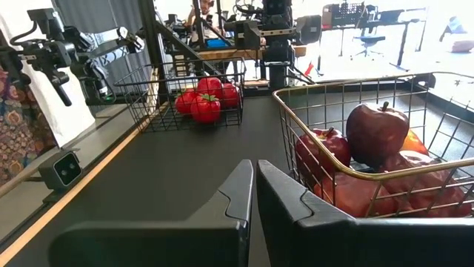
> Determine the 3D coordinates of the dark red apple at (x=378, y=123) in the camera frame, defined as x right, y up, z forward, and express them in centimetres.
(16.6, 1.3, 28.3)
